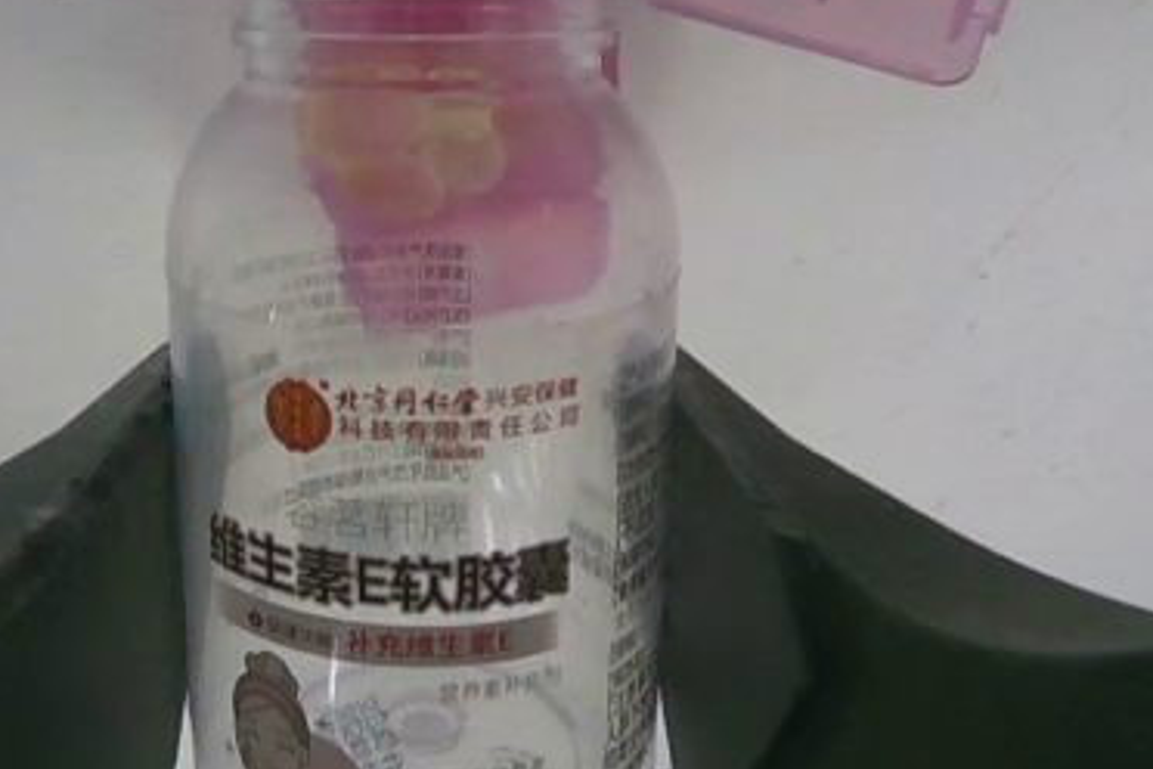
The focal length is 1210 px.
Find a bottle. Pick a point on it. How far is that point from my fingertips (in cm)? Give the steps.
Where the fingertips would meet: at (427, 356), depth ≈ 14.9 cm
Bottle: at (423, 249), depth ≈ 10.2 cm
Forward = object depth - fingertip depth = 10.2 - 14.9 = -4.7 cm
Right of the fingertips ≈ 0.0 cm
Down from the fingertips ≈ -1.5 cm
Total distance = sqrt(forward^2 + right^2 + down^2) = sqrt((-4.7)^2 + 0.0^2 + (-1.5)^2) = 4.9 cm
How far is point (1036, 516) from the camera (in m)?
0.336
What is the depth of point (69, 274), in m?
0.195
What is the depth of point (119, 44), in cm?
16.2
